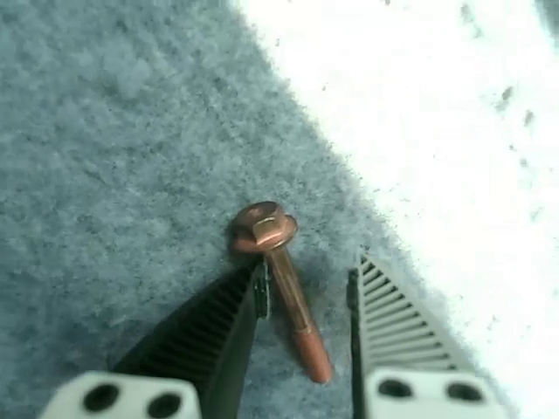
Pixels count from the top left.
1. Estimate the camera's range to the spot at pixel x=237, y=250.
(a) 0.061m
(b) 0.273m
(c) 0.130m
c
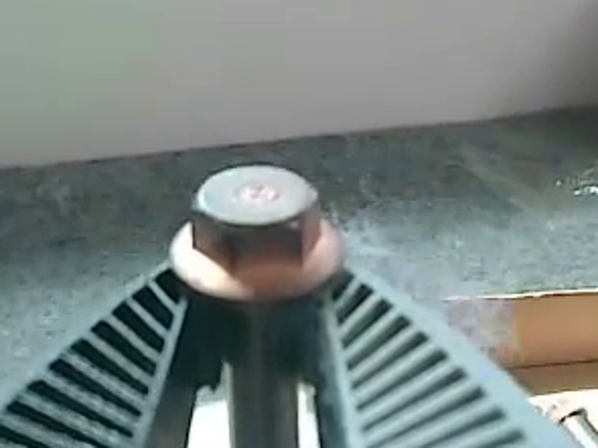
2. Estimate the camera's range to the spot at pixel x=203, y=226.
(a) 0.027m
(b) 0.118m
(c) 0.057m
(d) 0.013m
b
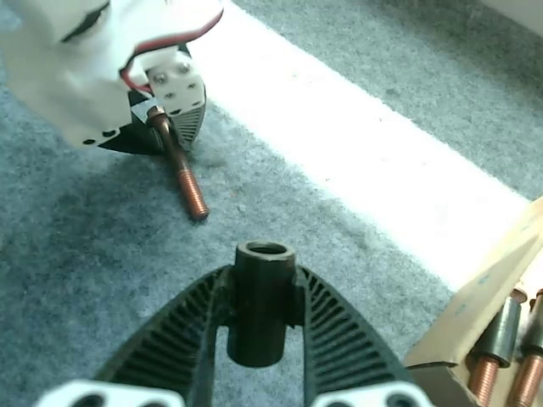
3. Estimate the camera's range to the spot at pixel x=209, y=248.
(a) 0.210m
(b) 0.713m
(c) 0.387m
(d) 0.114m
a
